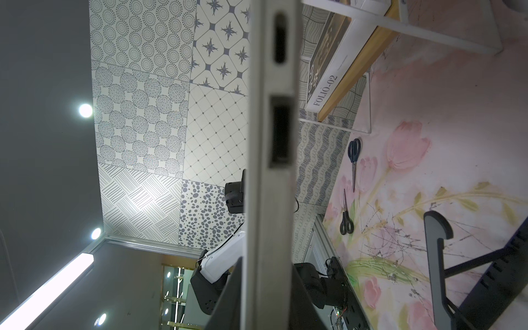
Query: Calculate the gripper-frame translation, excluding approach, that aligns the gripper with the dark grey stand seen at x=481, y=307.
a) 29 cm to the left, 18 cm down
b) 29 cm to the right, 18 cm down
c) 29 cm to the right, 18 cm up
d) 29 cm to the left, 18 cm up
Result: b
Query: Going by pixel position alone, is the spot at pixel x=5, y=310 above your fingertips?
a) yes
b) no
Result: b
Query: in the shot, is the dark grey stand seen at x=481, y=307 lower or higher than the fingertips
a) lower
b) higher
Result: a
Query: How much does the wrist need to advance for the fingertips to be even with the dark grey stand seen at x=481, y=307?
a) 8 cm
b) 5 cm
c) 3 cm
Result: a
